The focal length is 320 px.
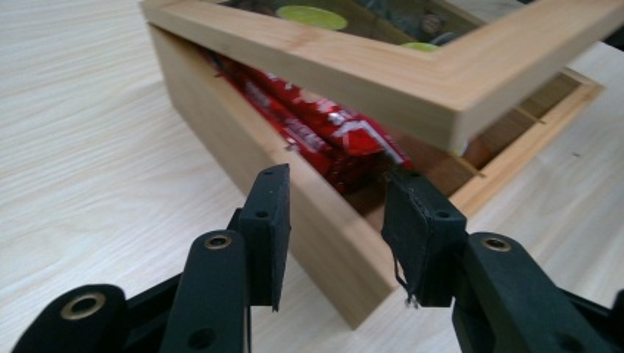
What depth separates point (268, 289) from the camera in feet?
0.252

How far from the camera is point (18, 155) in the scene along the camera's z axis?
23.1cm

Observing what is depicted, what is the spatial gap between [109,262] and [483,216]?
0.835ft

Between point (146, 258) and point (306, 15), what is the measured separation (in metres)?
0.203

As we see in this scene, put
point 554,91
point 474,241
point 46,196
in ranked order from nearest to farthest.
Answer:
1. point 474,241
2. point 46,196
3. point 554,91

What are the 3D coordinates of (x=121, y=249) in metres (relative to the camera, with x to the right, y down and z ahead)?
(-0.118, 0.045, 0.197)

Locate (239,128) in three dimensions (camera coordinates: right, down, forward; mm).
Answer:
(-39, -26, 173)

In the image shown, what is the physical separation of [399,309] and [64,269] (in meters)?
0.200

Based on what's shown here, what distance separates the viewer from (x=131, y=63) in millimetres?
306

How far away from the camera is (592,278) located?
21.5 centimetres

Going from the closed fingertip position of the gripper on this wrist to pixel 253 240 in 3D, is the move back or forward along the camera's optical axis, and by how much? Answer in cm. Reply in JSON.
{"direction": "back", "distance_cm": 4.0}

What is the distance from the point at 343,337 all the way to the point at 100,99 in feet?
0.889

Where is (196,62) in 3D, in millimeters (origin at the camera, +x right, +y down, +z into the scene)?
(-70, -70, 194)

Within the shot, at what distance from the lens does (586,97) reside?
0.213m

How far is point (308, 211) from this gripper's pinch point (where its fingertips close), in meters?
0.040

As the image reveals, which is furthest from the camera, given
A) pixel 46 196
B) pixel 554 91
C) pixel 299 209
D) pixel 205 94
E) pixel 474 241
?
pixel 554 91

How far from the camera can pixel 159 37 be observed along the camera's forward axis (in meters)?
0.213

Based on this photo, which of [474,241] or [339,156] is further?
[339,156]

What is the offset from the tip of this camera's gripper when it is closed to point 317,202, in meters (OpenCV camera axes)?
(-0.007, 0.004, 0.028)

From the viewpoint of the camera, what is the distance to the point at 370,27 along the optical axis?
0.256 m

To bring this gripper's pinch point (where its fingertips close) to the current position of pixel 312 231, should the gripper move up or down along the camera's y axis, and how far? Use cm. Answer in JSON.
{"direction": "down", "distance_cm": 2.0}

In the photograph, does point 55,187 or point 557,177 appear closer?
point 55,187

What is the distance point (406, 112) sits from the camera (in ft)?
0.257

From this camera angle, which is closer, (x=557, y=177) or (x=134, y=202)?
(x=134, y=202)

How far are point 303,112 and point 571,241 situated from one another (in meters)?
0.218

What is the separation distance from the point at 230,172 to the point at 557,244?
240 millimetres

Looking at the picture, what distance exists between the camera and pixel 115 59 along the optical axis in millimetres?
308
